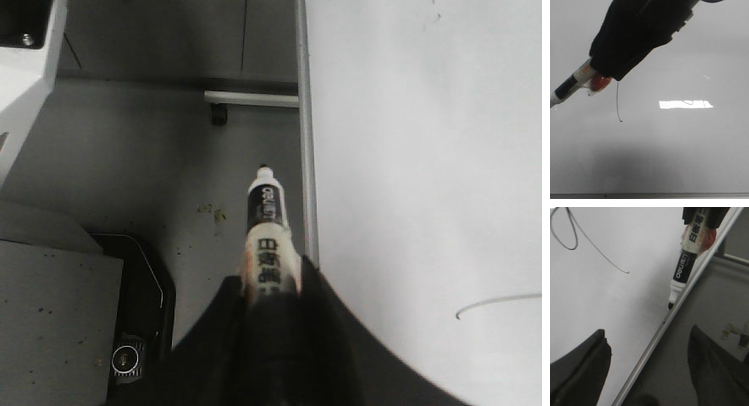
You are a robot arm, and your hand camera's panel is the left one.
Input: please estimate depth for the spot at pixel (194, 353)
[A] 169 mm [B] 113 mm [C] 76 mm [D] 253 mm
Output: C
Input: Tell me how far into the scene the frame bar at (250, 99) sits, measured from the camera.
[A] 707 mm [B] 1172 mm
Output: B
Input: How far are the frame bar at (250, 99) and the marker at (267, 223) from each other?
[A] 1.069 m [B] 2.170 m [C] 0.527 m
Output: A
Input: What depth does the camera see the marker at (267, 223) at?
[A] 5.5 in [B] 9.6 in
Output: A
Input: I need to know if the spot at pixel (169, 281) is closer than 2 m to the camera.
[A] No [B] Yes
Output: B
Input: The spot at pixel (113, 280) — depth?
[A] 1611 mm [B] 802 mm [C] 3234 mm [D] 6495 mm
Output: B
